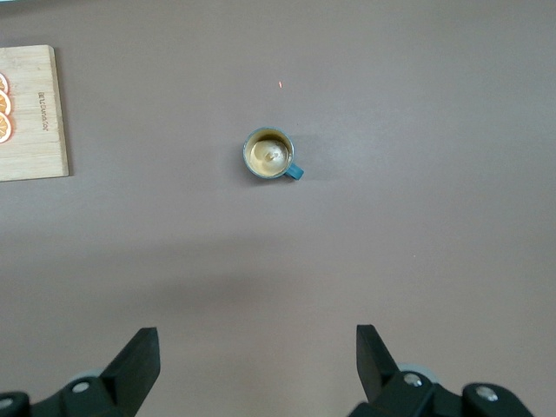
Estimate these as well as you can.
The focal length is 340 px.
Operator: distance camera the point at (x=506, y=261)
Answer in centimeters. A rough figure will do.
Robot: 64 cm from the camera.
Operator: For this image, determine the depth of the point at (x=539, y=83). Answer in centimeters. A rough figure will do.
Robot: It's roughly 62 cm from the lens.
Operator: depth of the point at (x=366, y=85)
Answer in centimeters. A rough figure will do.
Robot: Roughly 63 cm from the viewpoint.
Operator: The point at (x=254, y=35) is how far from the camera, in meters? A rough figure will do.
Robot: Its depth is about 0.62 m.
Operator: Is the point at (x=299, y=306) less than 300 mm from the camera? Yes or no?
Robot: no
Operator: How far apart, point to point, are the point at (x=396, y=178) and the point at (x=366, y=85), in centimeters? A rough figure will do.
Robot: That's roughly 18 cm.
